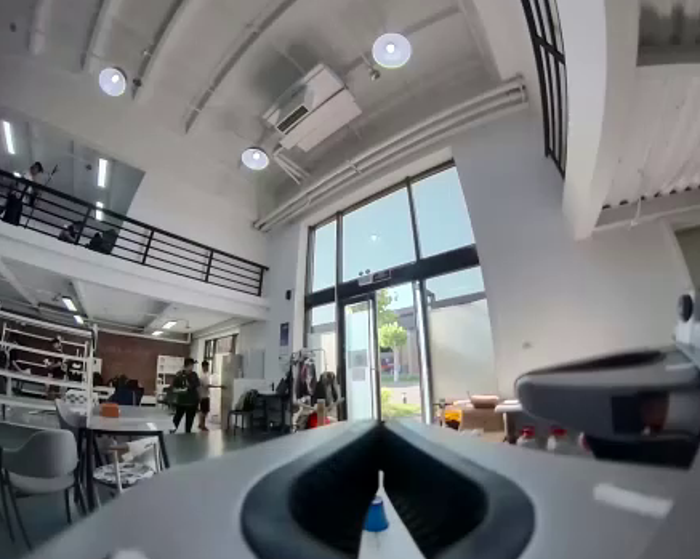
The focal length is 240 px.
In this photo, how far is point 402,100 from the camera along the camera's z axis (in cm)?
412.8

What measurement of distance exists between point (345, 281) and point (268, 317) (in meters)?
2.095

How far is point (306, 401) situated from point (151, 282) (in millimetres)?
3492

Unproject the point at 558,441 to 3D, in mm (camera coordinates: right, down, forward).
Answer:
(1760, 1371, 1351)

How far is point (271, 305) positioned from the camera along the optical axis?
5.400 metres

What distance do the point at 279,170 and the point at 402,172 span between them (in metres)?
3.327

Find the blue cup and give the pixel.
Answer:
(375, 514)

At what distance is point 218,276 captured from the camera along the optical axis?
196.86 inches

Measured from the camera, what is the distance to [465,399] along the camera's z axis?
2.704 metres

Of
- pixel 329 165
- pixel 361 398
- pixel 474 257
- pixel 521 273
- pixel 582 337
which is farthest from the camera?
pixel 329 165

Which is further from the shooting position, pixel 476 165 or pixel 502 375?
pixel 476 165

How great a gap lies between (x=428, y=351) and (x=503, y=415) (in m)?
1.496

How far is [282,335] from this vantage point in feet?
15.975

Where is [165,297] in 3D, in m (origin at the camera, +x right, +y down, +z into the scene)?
(-3.345, 0.264, 3.877)

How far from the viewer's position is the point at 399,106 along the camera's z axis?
424.4 centimetres

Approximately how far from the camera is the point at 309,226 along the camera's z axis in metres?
5.686

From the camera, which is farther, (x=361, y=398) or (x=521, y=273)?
(x=361, y=398)

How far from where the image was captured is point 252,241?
592.9 cm
